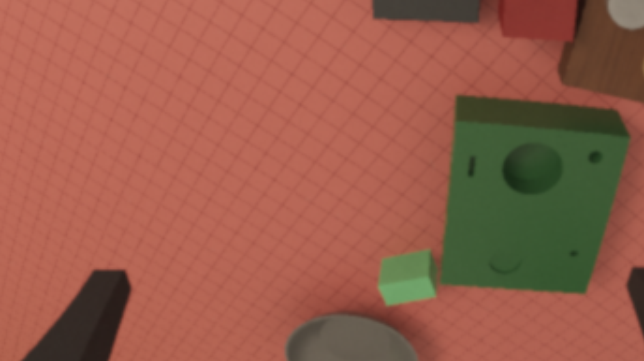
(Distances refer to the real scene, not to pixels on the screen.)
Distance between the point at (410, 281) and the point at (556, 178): 158mm
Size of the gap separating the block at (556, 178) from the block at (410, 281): 9mm
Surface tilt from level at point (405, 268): 90°
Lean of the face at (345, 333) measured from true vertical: 90°
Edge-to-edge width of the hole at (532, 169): 45mm
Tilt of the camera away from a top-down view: 35°
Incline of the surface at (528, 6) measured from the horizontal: 0°
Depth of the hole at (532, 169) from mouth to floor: 21mm
